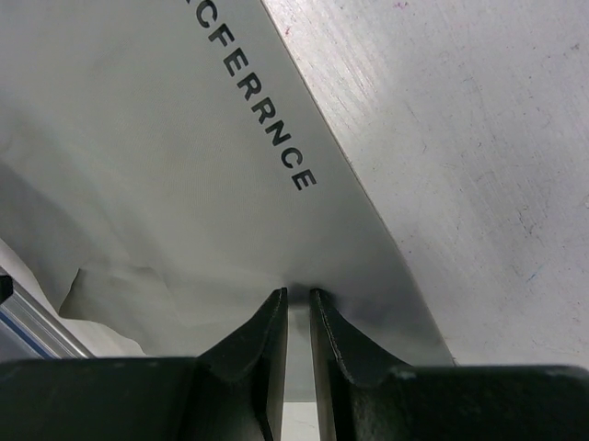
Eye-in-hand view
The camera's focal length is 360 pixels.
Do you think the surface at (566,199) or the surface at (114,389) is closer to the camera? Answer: The surface at (114,389)
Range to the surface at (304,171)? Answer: Around 120 mm
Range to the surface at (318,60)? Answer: Around 100 mm
